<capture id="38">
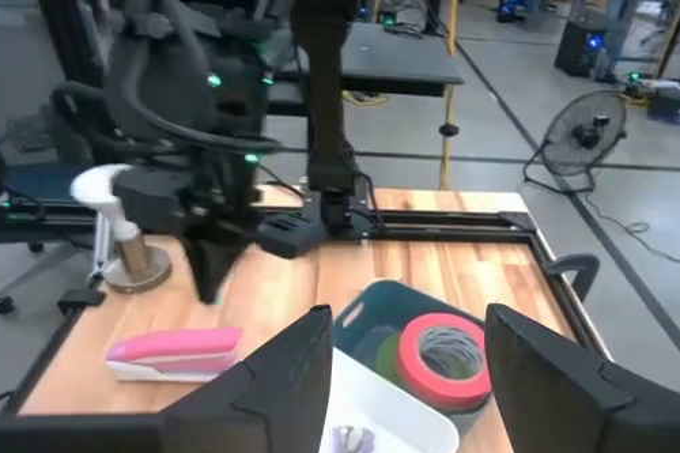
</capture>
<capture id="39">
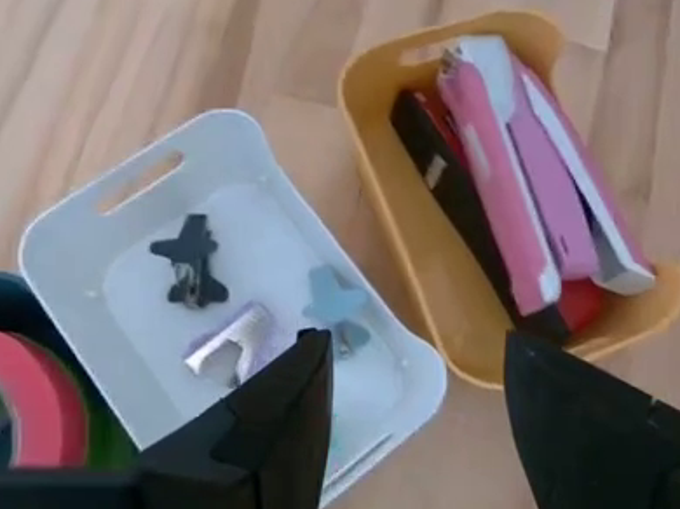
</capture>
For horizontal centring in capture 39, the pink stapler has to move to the left.
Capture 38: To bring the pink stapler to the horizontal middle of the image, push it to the right.
